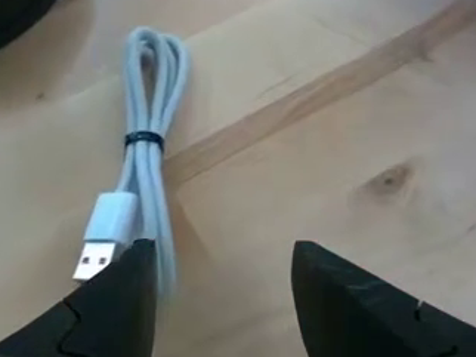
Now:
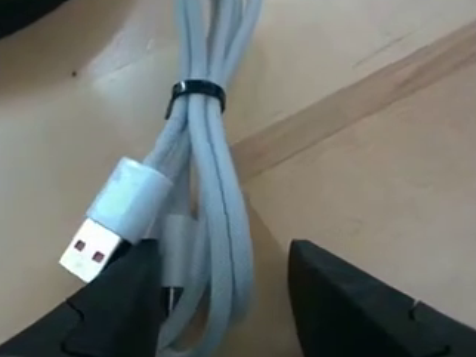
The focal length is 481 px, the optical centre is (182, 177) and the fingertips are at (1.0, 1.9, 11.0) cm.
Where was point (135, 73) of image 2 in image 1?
[93, 96]
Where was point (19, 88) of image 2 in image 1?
out of view
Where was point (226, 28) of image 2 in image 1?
[162, 94]
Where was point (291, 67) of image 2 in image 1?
[214, 94]
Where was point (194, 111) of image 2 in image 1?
[140, 154]
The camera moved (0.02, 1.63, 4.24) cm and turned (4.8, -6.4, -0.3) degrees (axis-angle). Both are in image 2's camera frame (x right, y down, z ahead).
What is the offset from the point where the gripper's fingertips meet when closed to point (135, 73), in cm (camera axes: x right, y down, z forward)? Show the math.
Match in image 1: (93, 96)
Lens distortion: small
Without the rotation = (93, 96) rotated by (-4.8, 6.4, 0.3) degrees = (149, 138)
Parallax in y = 138 − 73 = 65 px
Pixels from centre = 138 − 177 = -39 px
Depth = (focal length × move down − pixels from centre × move ahead) ÷ parallax = (481 × 1.63 − (-39) × 4.24) ÷ 65 = (784.03 − (-165.36)) ÷ 65 = 949.39 ÷ 65 = 14.6 cm
Right of the camera = (x − centre x) × depth ÷ focal length = (135 − 182) × 14.6 ÷ 481 = -1.4 cm
Down from the camera = (y − centre y) × depth ÷ focal length = (73 − 177) × 14.6 ÷ 481 = -3.2 cm
Offset = (right, down, depth) − fingertips = (-1.4, -3.2, 14.6) − (1.0, 1.9, 11.0) = (-2.4, -5.1, 3.6) cm
If I closed now, would that point be between the fingertips? no
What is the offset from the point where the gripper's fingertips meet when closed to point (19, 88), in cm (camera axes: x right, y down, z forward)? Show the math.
Match in image 1: out of view, so can't triangulate
Depth ≈ 15.1 cm
Right of the camera = (x − centre x) × depth ÷ focal length = (19 − 182) × 15.1 ÷ 481 = -5.1 cm
Down from the camera = (y − centre y) × depth ÷ focal length = (88 − 177) × 15.1 ÷ 481 = -2.8 cm
Offset = (right, down, depth) − fingertips = (-5.1, -2.8, 15.1) − (1.0, 1.9, 11.0) = (-6.1, -4.7, 4.1) cm
If I closed now, would that point be between the fingertips? no
